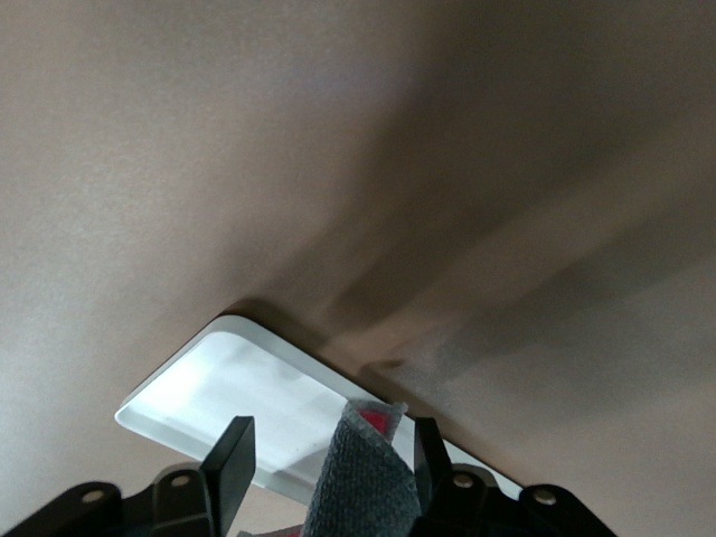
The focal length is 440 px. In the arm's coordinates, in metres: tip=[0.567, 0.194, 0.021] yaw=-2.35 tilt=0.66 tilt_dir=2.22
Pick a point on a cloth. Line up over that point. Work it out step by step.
Cloth: pixel (364, 476)
Where the gripper would land: (334, 437)
Gap right in the image ≈ 0.014 m
Gap up in the image ≈ 0.018 m (measured in the arm's xy plane; from this camera angle, the point appears below the landing spot)
Image right, in the arm's axes = (cos(yaw), sin(yaw)) = (cos(-2.35), sin(-2.35)) = (-0.703, -0.711)
Image up, in the arm's axes = (-sin(yaw), cos(yaw)) = (0.711, -0.703)
Move = gap right × image right + gap up × image up = 0.014 × (-0.703, -0.711) + 0.018 × (0.711, -0.703) = (0.003, -0.023) m
Target = tip + move = (0.567, 0.194) + (0.003, -0.023) = (0.570, 0.171) m
Distance to move = √(0.003² + (-0.023)²) = 0.023 m
Already lined up (within 0.02 m)? 0.023 ≥ 0.02, so no
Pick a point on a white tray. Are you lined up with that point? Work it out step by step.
White tray: pixel (224, 392)
Where the gripper would land: (334, 437)
Gap right in the image ≈ -0.052 m
Gap up in the image ≈ -0.009 m (measured in the arm's xy plane; from this camera angle, the point appears above the landing spot)
Image right, in the arm's axes = (cos(yaw), sin(yaw)) = (cos(-2.35), sin(-2.35)) = (-0.703, -0.711)
Image up, in the arm's axes = (-sin(yaw), cos(yaw)) = (0.711, -0.703)
Move = gap right × image right + gap up × image up = -0.052 × (-0.703, -0.711) + (-0.009) × (0.711, -0.703) = (0.030, 0.043) m
Target = tip + move = (0.567, 0.194) + (0.030, 0.043) = (0.597, 0.237) m
Distance to move = √(0.030² + 0.043²) = 0.052 m
Lined up (within 0.02 m)? 0.052 ≥ 0.02, so no
